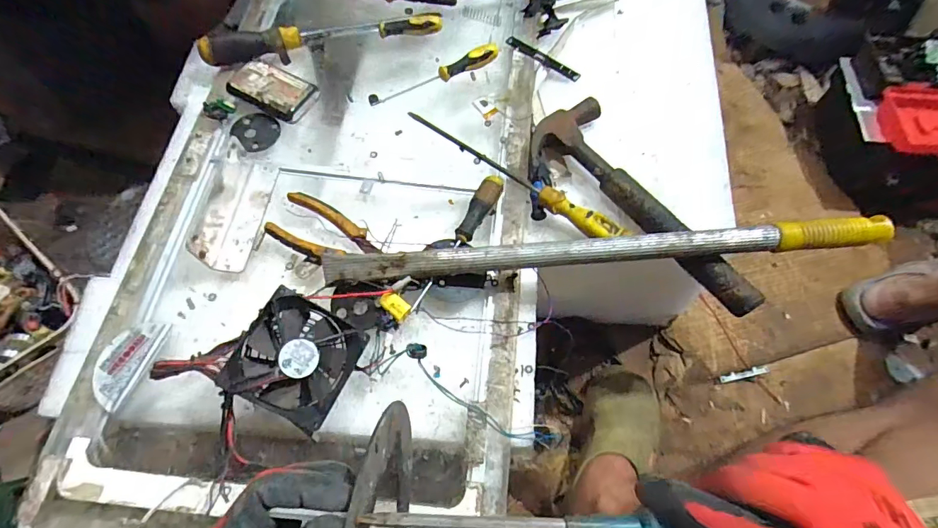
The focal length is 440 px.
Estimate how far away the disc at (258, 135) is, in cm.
53.0
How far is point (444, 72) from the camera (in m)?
0.557
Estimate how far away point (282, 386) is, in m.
0.376
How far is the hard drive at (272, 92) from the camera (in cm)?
54.0
